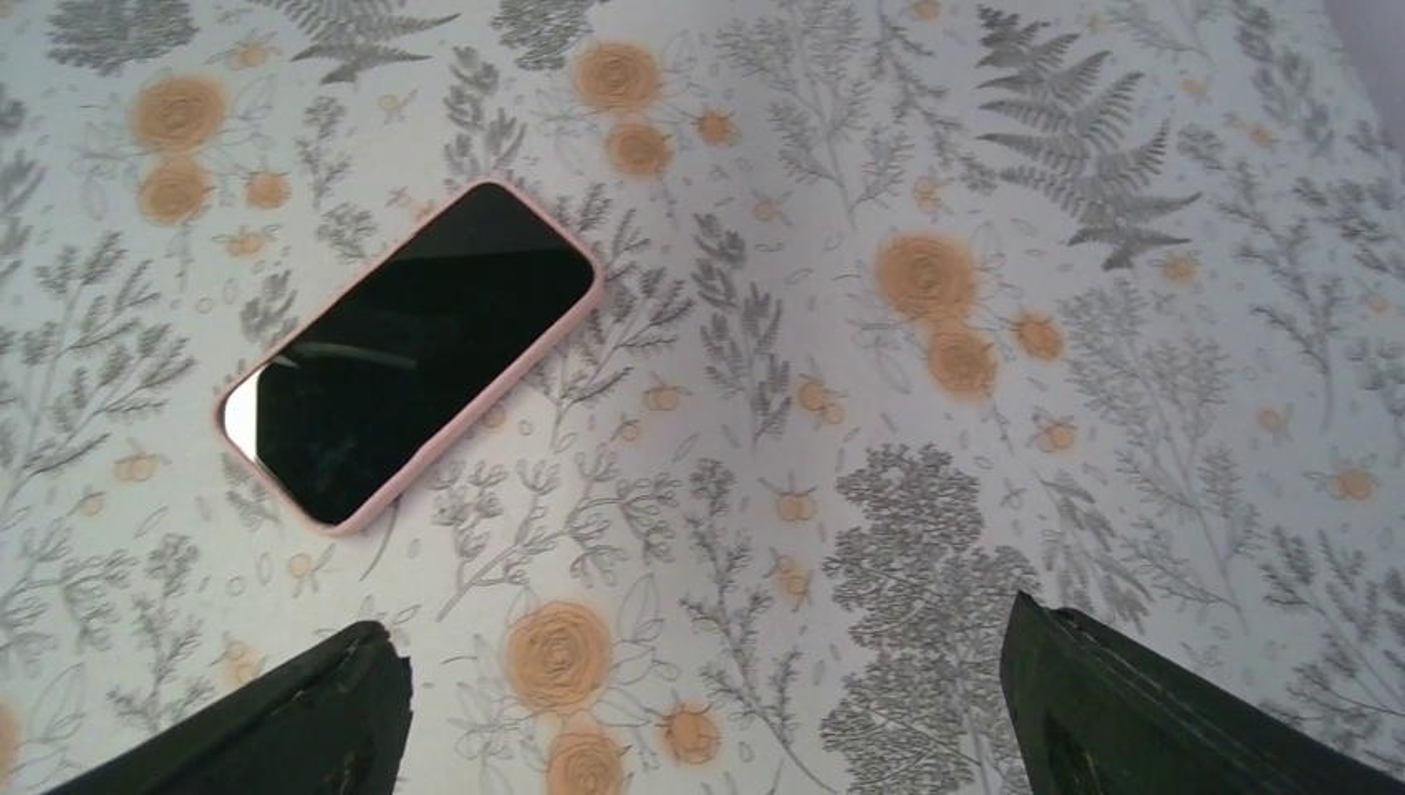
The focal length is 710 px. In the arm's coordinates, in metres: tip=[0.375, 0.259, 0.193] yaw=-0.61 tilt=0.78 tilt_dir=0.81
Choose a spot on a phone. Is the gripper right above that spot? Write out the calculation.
Phone: pixel (353, 404)
Where the gripper would land: (659, 646)
Offset right in the picture ≈ -0.120 m
Offset up in the picture ≈ 0.087 m
Picture right, in the arm's axes = (cos(yaw), sin(yaw)) = (cos(-0.61), sin(-0.61)) = (0.820, -0.573)
Picture up, in the arm's axes = (-sin(yaw), cos(yaw)) = (0.573, 0.820)
Move = offset right × picture right + offset up × picture up = -0.120 × (0.820, -0.573) + 0.087 × (0.573, 0.820) = (-0.049, 0.140) m
New position = tip + move = (0.375, 0.259) + (-0.049, 0.140) = (0.326, 0.399) m
Length of the move = √((-0.049)² + 0.140²) = 0.148 m
Lined up (within 0.02 m)? 0.148 ≥ 0.02, so no
